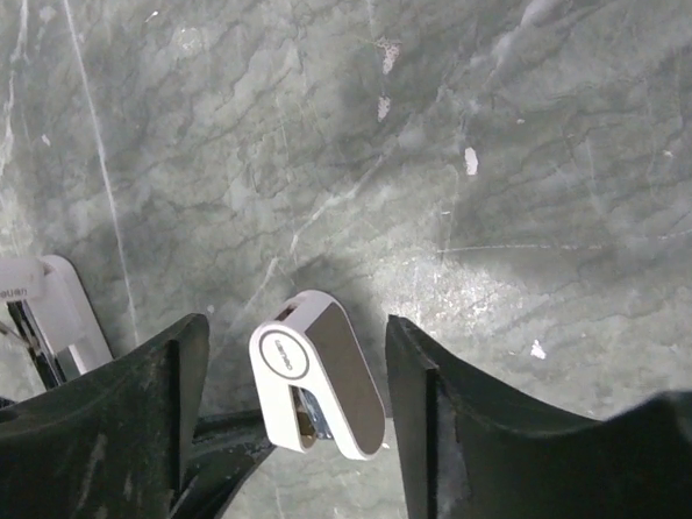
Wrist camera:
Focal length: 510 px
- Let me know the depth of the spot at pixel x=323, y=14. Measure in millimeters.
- Depth: 155mm.
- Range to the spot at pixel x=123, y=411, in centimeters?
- It's about 8.8cm away.
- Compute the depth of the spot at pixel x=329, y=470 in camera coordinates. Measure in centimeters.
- Looks like 23.4cm.
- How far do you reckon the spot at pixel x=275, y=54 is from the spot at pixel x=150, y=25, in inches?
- The distance is about 2.1in.
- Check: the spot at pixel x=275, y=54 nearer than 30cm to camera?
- yep
